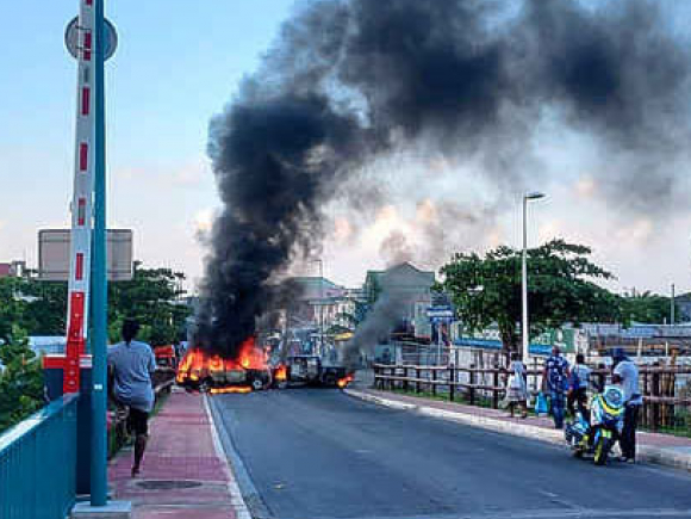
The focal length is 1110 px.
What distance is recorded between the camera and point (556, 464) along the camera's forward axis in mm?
13954

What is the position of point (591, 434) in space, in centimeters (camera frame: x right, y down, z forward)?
(315, 225, 1423)

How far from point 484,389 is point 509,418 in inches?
222

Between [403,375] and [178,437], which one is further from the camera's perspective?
[403,375]

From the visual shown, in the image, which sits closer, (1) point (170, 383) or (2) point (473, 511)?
(2) point (473, 511)

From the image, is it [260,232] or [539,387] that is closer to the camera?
[539,387]

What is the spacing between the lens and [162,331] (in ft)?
161

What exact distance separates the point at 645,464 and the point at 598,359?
50.2ft

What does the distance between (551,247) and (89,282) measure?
37.5m

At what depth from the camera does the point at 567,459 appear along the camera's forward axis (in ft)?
48.0

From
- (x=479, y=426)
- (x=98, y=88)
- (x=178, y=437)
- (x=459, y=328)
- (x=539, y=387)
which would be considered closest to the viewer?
(x=98, y=88)

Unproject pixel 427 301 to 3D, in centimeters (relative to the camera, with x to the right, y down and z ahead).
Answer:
(569, 292, 7776)

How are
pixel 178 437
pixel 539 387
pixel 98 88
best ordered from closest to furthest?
pixel 98 88 < pixel 178 437 < pixel 539 387

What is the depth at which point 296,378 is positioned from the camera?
155 feet

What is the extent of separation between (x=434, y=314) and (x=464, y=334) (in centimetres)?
2183

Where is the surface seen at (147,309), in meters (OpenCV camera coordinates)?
(-8.89, 2.25, 49.80)

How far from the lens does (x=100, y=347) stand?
9.12m

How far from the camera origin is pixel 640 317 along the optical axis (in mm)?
60449

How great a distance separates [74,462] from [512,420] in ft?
47.3

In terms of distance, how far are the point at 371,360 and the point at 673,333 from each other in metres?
17.4

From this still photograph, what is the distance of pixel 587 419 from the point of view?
577 inches

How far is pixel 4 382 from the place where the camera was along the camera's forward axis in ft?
42.1

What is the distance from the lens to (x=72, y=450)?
343 inches
